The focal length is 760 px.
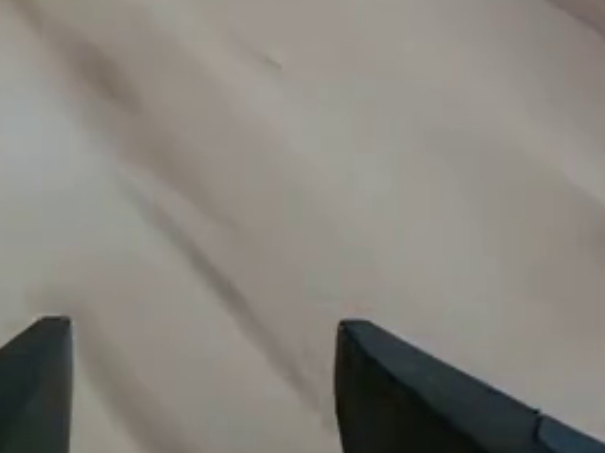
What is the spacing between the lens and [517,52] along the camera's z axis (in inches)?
8.70

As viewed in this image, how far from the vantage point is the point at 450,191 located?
21.2 cm

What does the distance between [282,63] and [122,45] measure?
5.4 centimetres

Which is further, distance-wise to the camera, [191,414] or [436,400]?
[191,414]

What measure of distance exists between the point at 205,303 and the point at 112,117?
0.07 metres

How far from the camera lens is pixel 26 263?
8.83 inches

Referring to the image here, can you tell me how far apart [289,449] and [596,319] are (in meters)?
0.08

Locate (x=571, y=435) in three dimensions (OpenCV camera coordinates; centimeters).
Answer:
(2.5, 2.0, 7.9)

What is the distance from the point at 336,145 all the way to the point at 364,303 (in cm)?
4.6

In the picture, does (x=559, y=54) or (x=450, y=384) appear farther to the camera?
(x=559, y=54)

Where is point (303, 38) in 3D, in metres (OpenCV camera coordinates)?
(-0.001, -0.057, 0.232)

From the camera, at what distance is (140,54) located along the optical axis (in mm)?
239

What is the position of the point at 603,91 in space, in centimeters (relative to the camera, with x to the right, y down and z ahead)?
(7.6, -3.5, 21.4)

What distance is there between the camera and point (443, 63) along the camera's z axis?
22.3 cm

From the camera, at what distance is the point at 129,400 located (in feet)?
0.68

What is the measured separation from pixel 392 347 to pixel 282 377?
0.357 ft

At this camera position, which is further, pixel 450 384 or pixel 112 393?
pixel 112 393

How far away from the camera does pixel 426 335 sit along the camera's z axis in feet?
0.66

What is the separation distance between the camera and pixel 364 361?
3.85 inches

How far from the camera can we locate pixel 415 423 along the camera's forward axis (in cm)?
8.7

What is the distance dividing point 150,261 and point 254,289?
0.107ft
